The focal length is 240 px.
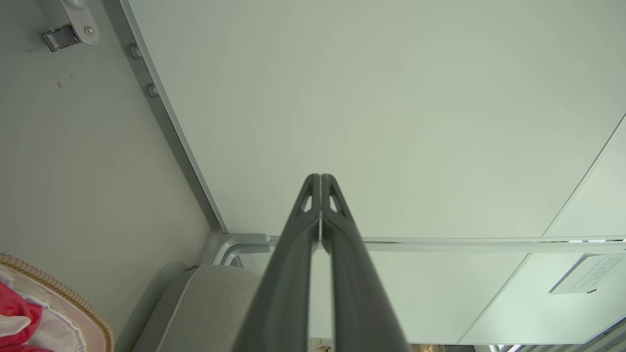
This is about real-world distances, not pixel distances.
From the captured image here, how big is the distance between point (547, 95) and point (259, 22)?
0.647m

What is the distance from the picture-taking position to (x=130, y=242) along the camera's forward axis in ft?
1.870

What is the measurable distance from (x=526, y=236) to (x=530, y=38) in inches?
26.02

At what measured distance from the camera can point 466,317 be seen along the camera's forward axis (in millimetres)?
1141

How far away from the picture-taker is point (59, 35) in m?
0.399

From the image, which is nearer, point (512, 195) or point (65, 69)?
point (65, 69)

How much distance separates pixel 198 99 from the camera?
59.8 centimetres

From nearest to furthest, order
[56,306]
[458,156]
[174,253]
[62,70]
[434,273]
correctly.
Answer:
[56,306], [62,70], [458,156], [174,253], [434,273]

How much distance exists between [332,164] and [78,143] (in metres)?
0.575

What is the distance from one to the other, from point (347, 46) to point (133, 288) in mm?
767

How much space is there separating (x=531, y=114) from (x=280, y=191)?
683 millimetres

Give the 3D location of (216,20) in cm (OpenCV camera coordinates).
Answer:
(-20.2, -31.1, 49.1)

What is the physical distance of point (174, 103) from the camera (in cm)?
61.2

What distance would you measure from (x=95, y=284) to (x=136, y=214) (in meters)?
0.173

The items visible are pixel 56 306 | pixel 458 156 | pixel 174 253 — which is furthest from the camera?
pixel 174 253

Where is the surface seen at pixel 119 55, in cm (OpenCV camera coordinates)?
(-46.1, -26.7, 54.3)

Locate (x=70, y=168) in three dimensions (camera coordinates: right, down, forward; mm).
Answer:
(-470, 2, 437)

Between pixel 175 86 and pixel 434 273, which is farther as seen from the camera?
pixel 434 273

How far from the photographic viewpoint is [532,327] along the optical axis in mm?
1087

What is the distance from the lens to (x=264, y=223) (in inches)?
33.81

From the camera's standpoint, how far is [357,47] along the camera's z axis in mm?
498

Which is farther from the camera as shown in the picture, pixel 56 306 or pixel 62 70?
pixel 62 70

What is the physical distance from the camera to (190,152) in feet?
2.297
